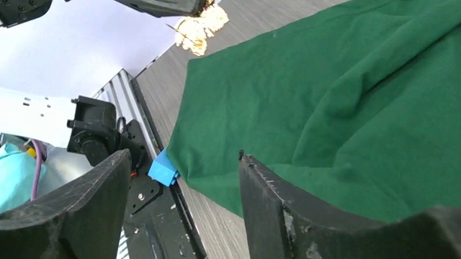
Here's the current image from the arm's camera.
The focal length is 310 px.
how far is the brooch @ <201, 23> in front of gripper along the direction its pointing
about 0.078 m

What lateral offset separates the brooch @ <201, 23> from the gripper's fingertips?
right by 0.010 m

